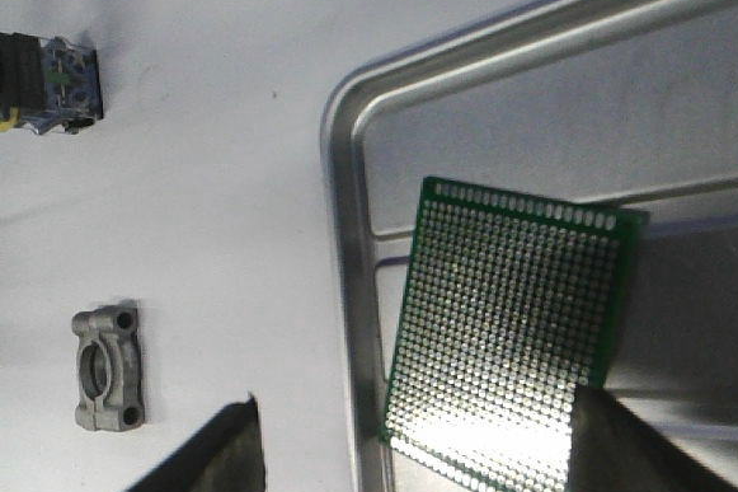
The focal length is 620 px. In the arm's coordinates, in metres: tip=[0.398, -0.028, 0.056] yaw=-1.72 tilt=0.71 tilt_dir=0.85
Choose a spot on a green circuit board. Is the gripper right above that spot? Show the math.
Green circuit board: pixel (517, 279)
Spot straight below the gripper: (533, 397)
Error right in the image ≈ -0.003 m
Error up in the image ≈ 0.029 m
Image right, in the arm's axes = (cos(yaw), sin(yaw)) = (cos(-1.72), sin(-1.72)) = (-0.149, -0.989)
Image up, in the arm's axes = (-sin(yaw), cos(yaw)) = (0.989, -0.149)
Move = error right * image right + error up * image up = -0.003 * (-0.149, -0.989) + 0.029 * (0.989, -0.149) = (0.029, -0.001) m
Target = tip + move = (0.398, -0.028) + (0.029, -0.001) = (0.427, -0.029) m
Length of the move = sqrt(0.029^2 + (-0.001)^2) = 0.029 m
Lined up (within 0.02 m)? 0.029 >= 0.02, so no
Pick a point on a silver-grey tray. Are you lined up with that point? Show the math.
Silver-grey tray: pixel (658, 98)
Spot straight below the gripper: (533, 397)
Error right in the image ≈ 0.031 m
Error up in the image ≈ 0.067 m
Image right, in the arm's axes = (cos(yaw), sin(yaw)) = (cos(-1.72), sin(-1.72)) = (-0.149, -0.989)
Image up, in the arm's axes = (-sin(yaw), cos(yaw)) = (0.989, -0.149)
Move = error right * image right + error up * image up = 0.031 * (-0.149, -0.989) + 0.067 * (0.989, -0.149) = (0.062, -0.041) m
Target = tip + move = (0.398, -0.028) + (0.062, -0.041) = (0.460, -0.069) m
Length of the move = sqrt(0.062^2 + (-0.041)^2) = 0.074 m
Lined up (within 0.02 m)? 0.074 >= 0.02, so no
